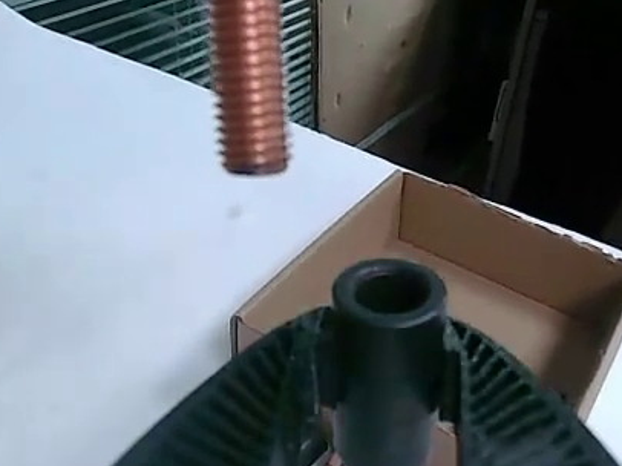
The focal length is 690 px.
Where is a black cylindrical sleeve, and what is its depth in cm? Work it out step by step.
Location: (391, 383)
Endpoints: (337, 368), (444, 371)
Size in the image = sqrt((444 - 337)^2 + (371 - 368)^2) = 107 px
True size ≈ 2.0 cm
Depth = focal length * true size / size in the image = 690 * 2.0 / 107 = 12.9 cm
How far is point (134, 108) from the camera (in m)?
0.53
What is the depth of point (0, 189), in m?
0.43
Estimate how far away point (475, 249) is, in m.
0.42
